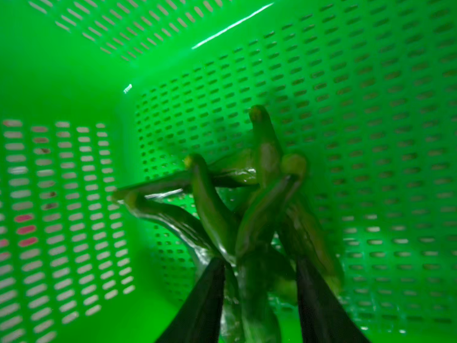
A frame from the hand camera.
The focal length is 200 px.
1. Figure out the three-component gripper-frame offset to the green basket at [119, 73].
To get to the green basket: 11.8 centimeters left, 7.0 centimeters up and 12.1 centimeters forward.
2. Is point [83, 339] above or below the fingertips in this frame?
In the frame, point [83, 339] is below the fingertips.
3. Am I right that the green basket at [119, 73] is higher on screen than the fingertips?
Yes.
